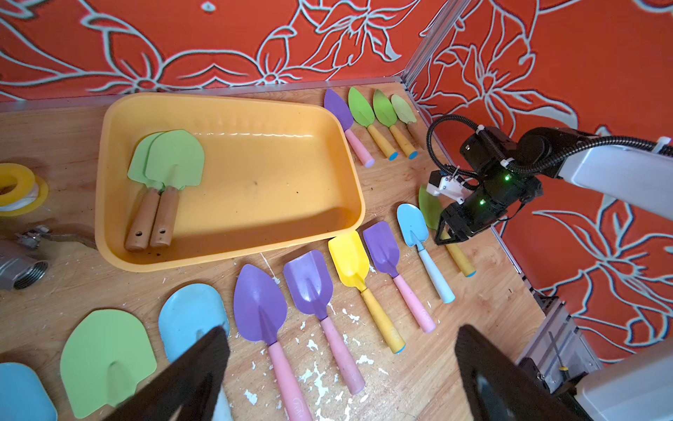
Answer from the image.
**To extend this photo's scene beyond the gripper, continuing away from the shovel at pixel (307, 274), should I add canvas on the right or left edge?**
right

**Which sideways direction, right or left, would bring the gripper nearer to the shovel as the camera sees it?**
left

